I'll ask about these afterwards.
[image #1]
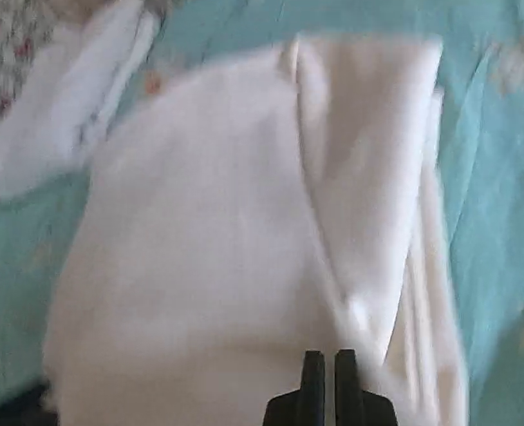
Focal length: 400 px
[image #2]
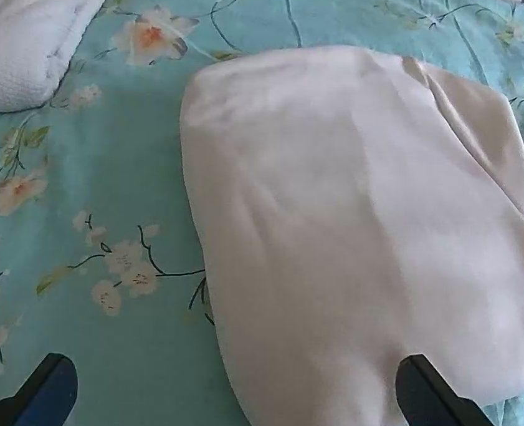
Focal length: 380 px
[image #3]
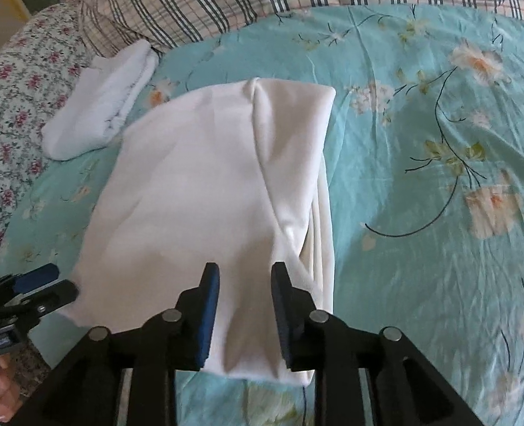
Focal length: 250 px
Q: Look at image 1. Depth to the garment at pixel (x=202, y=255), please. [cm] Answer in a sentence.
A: In camera coordinates, the garment at pixel (x=202, y=255) has a depth of 18.4 centimetres.
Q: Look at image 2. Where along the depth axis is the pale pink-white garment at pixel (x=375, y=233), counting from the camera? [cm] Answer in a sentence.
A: The pale pink-white garment at pixel (x=375, y=233) lies at roughly 19.1 centimetres from the camera.
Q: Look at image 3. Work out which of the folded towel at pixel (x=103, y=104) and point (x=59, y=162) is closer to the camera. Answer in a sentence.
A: Looking at the folded towel at pixel (x=103, y=104) and point (x=59, y=162), what sits nearer the lens is the folded towel at pixel (x=103, y=104).
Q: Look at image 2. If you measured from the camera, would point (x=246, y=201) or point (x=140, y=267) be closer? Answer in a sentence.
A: Weighing point (x=246, y=201) against point (x=140, y=267) for camera distance, the nearer is point (x=246, y=201).
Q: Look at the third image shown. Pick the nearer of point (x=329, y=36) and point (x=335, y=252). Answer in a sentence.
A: Looking at point (x=329, y=36) and point (x=335, y=252), the camera sits closer to point (x=335, y=252).
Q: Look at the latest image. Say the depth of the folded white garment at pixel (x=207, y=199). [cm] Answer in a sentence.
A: The z-distance from the camera to the folded white garment at pixel (x=207, y=199) is 19.4 centimetres.
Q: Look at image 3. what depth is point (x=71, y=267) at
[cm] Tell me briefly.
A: Along the camera's viewing axis, point (x=71, y=267) is 27.1 centimetres out.
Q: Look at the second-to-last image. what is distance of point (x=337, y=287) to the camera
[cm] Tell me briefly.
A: The photo places point (x=337, y=287) at a depth of 16.8 centimetres.
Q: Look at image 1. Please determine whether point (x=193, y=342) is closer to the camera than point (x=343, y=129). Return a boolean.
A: True
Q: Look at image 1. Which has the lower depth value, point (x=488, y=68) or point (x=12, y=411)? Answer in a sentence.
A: In the comparison between point (x=488, y=68) and point (x=12, y=411), the closer to the camera is point (x=12, y=411).
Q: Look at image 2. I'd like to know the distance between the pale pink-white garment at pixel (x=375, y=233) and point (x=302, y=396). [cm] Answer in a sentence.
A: The actual distance between the pale pink-white garment at pixel (x=375, y=233) and point (x=302, y=396) is close to 9.1 centimetres.
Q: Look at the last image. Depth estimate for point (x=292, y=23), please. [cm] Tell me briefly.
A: Point (x=292, y=23) is at a depth of 35.7 centimetres.
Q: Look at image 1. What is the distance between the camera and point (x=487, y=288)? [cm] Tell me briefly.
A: The camera is separated from point (x=487, y=288) by 14.9 centimetres.
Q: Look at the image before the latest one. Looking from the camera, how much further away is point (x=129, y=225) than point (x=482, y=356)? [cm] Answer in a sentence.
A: The depth offset of point (x=129, y=225) relative to point (x=482, y=356) is 10.1 centimetres.
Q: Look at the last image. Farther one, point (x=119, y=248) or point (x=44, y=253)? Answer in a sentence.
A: Of point (x=119, y=248) and point (x=44, y=253), the camera is farther from point (x=44, y=253).
